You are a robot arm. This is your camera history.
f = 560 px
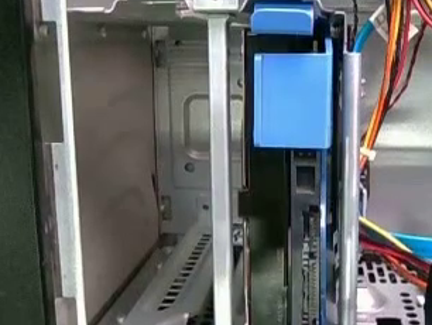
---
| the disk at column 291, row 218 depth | 16.3 centimeters. |
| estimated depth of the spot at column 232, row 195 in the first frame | 16.5 centimeters. |
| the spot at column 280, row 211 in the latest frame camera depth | 16.2 centimeters. |
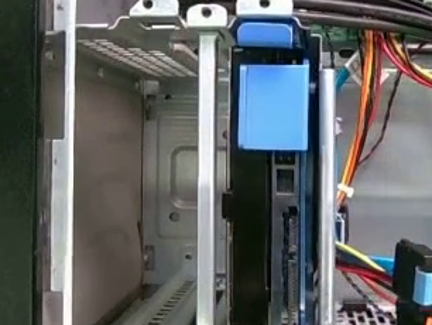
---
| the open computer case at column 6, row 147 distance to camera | 16.5 centimeters. |
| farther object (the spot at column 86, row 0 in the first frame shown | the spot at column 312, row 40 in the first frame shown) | The spot at column 86, row 0 in the first frame shown. |
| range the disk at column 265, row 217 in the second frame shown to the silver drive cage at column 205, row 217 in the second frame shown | 1.9 centimeters. |
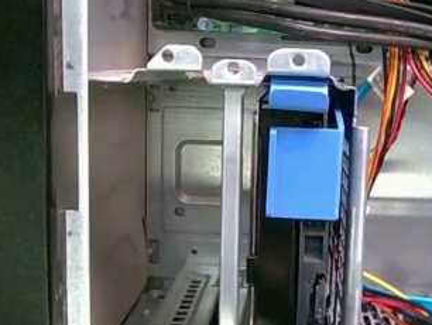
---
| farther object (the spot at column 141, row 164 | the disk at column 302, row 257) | The spot at column 141, row 164. |
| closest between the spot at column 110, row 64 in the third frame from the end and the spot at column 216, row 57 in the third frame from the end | The spot at column 216, row 57 in the third frame from the end. |
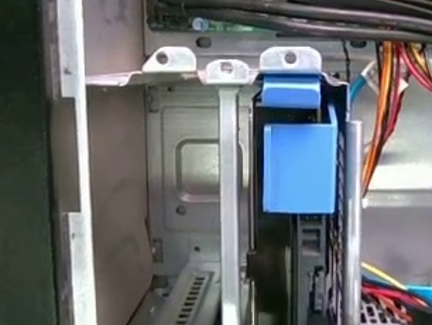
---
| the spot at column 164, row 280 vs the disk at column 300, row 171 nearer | The disk at column 300, row 171. |
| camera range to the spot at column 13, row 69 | 15.0 centimeters. |
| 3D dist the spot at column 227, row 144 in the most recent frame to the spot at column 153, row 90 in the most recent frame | 16.4 centimeters. |
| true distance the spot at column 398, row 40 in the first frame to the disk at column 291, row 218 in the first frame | 9.7 centimeters. |
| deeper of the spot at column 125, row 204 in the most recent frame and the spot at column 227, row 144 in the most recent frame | The spot at column 125, row 204 in the most recent frame. |
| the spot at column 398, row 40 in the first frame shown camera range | 21.4 centimeters. |
